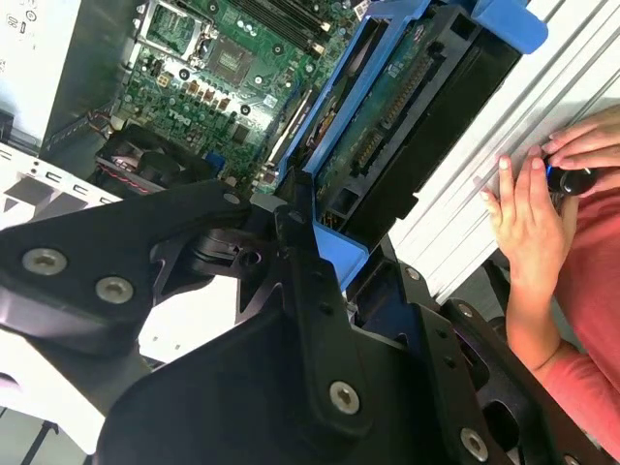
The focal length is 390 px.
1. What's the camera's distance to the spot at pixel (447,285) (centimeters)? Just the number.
61.3
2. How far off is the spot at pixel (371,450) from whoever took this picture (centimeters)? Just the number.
6.6
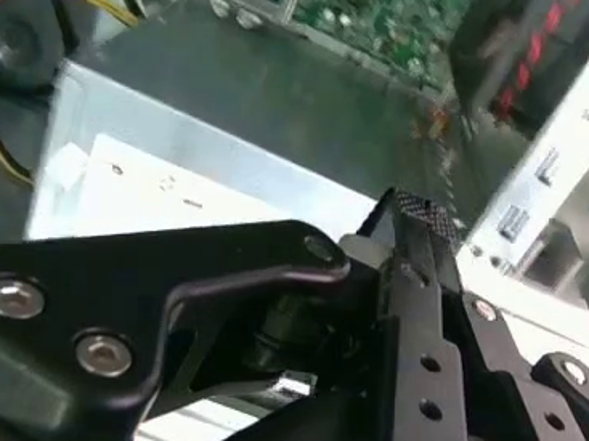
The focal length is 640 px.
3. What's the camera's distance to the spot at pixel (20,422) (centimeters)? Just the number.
7.1
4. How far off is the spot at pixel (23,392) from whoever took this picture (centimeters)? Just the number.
7.0
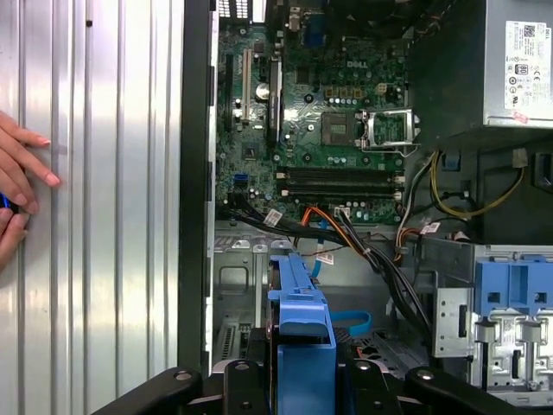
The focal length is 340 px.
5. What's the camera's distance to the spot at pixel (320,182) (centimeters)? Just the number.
42.8
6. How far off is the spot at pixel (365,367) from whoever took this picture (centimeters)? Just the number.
11.4
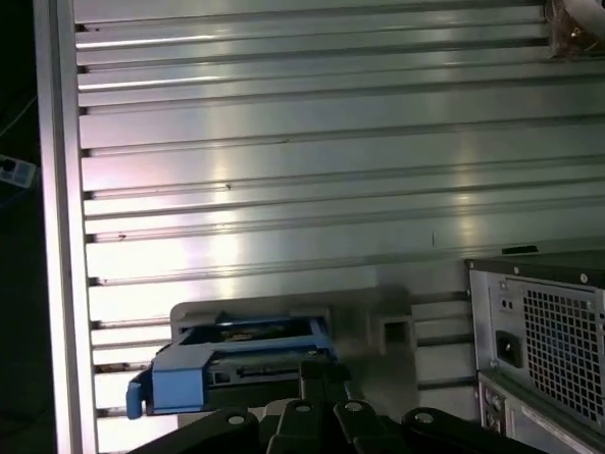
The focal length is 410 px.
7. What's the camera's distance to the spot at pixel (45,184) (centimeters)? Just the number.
36.5
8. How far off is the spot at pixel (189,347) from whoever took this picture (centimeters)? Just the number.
26.0
